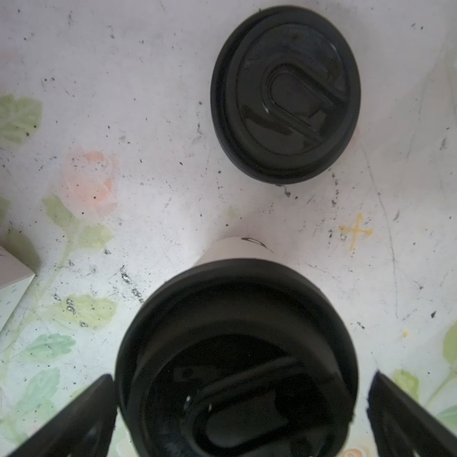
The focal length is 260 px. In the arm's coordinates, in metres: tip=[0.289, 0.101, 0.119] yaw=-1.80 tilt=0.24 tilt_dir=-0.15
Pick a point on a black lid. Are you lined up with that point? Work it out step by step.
Black lid: pixel (285, 81)
Spot straight below the gripper: (239, 388)
Error right in the image: about 0.023 m
Error up in the image: about 0.118 m
Image right, in the arm's axes = (cos(yaw), sin(yaw)) = (cos(-1.80), sin(-1.80)) = (-0.227, -0.974)
Image up, in the arm's axes = (-sin(yaw), cos(yaw)) = (0.974, -0.227)
Move = error right * image right + error up * image up = 0.023 * (-0.227, -0.974) + 0.118 * (0.974, -0.227) = (0.110, -0.049) m
Target = tip + move = (0.289, 0.101) + (0.110, -0.049) = (0.399, 0.052) m
Length of the move = sqrt(0.110^2 + (-0.049)^2) = 0.120 m
Lined up (within 0.02 m)? 0.120 >= 0.02, so no
